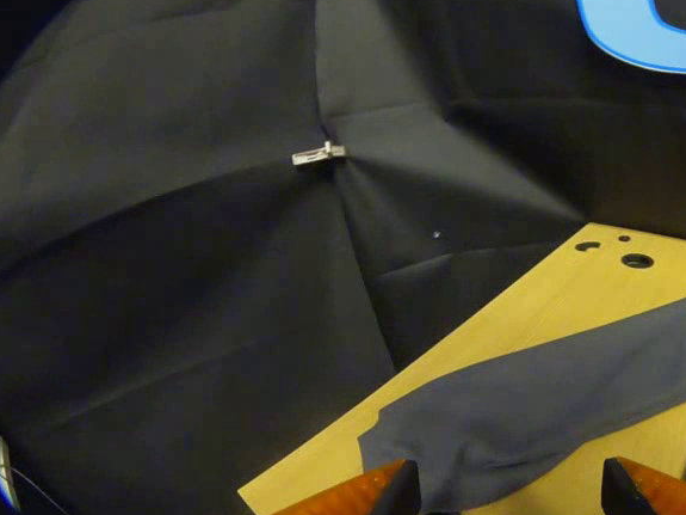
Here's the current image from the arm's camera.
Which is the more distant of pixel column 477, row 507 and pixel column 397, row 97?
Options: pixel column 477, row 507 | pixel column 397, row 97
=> pixel column 397, row 97
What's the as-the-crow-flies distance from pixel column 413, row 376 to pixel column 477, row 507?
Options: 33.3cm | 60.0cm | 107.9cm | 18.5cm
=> 18.5cm
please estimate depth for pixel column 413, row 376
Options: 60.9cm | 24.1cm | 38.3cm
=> 38.3cm
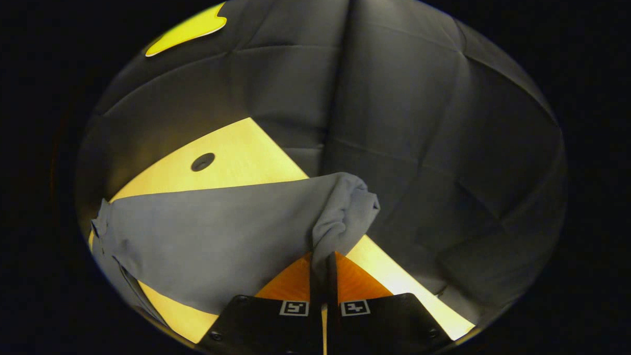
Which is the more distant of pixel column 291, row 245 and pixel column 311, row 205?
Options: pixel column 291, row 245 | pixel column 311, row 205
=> pixel column 311, row 205
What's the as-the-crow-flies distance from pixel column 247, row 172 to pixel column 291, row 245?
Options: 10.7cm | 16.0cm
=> 16.0cm
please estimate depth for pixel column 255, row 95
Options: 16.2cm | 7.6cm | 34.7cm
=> 34.7cm
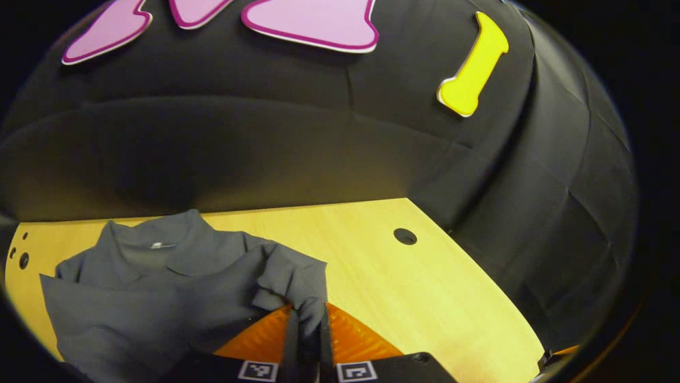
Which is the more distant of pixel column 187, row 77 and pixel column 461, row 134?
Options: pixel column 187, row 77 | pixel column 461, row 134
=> pixel column 461, row 134
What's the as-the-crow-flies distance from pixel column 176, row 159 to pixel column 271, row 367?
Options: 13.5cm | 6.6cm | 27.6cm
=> 27.6cm
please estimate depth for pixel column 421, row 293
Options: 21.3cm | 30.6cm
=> 30.6cm
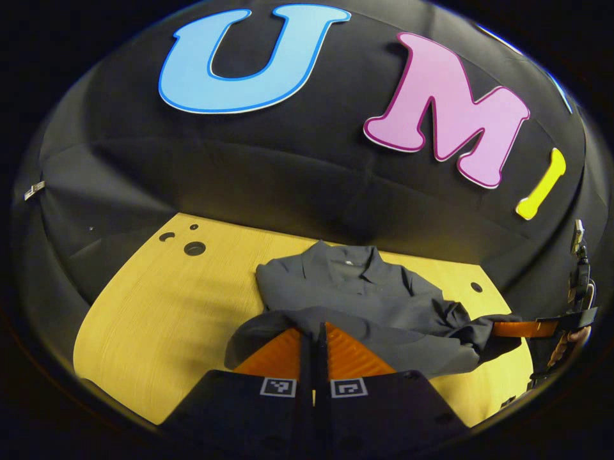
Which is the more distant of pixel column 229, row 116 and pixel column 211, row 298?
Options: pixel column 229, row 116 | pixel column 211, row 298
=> pixel column 211, row 298
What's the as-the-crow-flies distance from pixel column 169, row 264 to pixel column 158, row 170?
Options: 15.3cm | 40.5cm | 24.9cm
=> 24.9cm
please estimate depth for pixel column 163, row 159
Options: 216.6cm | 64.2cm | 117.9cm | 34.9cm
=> 34.9cm
